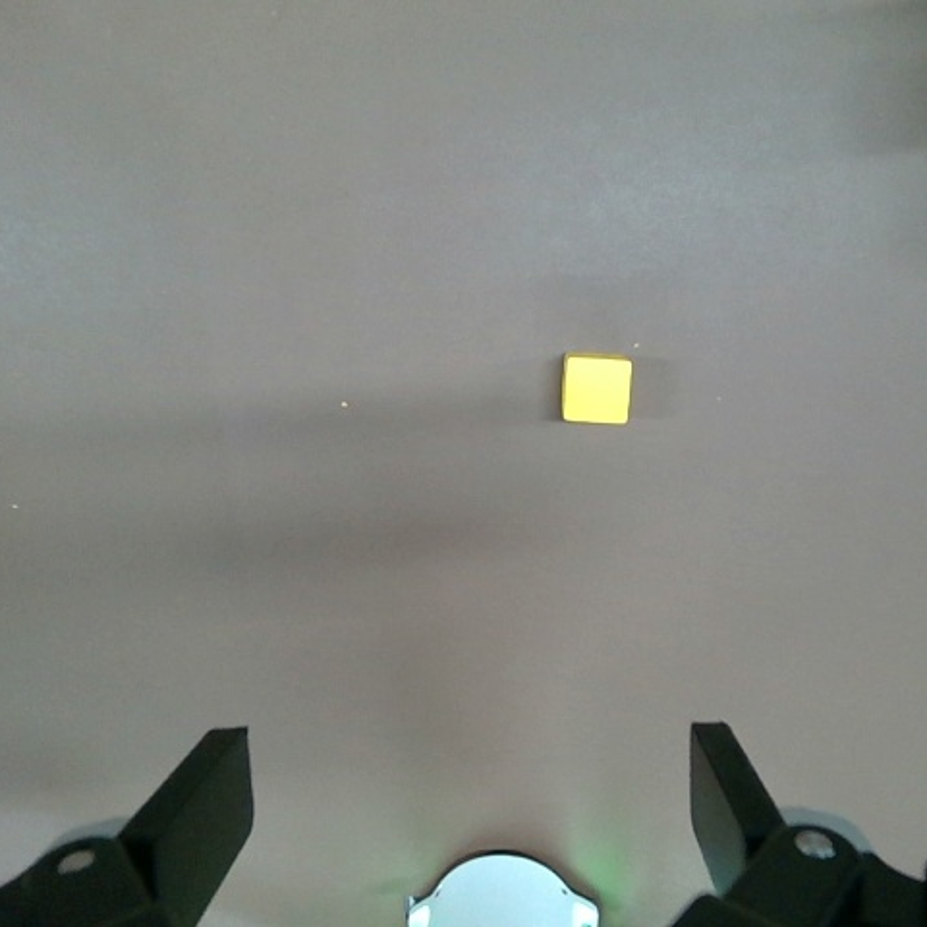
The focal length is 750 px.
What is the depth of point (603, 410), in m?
0.582
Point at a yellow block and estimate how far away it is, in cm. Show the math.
Pixel: (595, 377)
Endpoints: (562, 386), (630, 391)
Apparent span = sqrt((630 - 562)**2 + (391 - 386)**2) = 68 px
Physical span ~ 5.2 cm
Depth = focal length * physical span / apparent span = 750 * 5.2 / 68 = 57.4 cm
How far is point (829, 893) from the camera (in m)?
0.094
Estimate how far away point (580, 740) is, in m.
0.704
